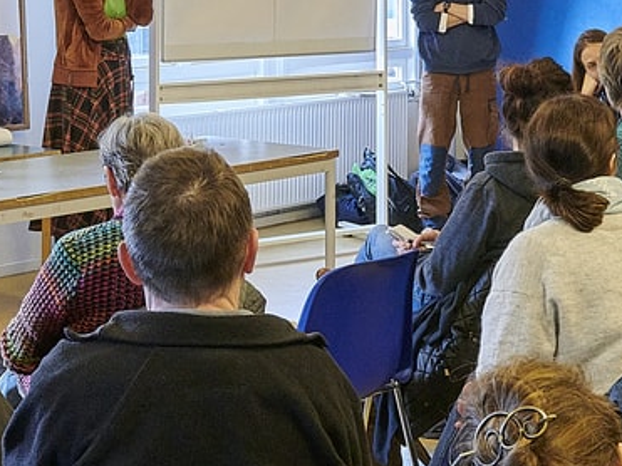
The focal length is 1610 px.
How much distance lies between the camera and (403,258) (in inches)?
144

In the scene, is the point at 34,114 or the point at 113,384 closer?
the point at 113,384

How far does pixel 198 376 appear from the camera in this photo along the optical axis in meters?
2.00

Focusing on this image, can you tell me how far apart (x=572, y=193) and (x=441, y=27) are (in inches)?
204

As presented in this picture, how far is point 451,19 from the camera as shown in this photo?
799cm

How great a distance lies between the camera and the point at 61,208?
15.0 ft

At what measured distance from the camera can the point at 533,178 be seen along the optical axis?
3016 millimetres

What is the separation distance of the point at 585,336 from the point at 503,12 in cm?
540

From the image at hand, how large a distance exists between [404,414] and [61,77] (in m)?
2.55

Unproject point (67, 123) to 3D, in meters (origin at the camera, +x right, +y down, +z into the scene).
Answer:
(-0.89, -0.41, 6.00)

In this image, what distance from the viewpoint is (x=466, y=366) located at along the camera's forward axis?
383 centimetres

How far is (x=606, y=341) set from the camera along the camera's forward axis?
114 inches

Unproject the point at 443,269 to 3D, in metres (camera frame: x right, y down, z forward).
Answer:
(0.32, 0.09, 3.82)

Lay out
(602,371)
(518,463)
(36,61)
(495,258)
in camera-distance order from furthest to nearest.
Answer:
(36,61) → (495,258) → (602,371) → (518,463)

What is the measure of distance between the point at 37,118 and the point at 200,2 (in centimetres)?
89

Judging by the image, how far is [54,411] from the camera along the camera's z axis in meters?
2.02

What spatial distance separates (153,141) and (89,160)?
2.06 m

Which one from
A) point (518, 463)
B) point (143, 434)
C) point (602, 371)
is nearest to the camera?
point (518, 463)

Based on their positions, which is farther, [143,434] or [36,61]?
[36,61]

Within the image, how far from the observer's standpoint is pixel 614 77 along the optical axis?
13.9ft

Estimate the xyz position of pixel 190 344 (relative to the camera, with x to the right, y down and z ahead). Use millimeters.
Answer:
(-149, 138, 2020)

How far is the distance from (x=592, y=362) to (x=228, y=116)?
217 inches

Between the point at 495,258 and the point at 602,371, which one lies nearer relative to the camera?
the point at 602,371
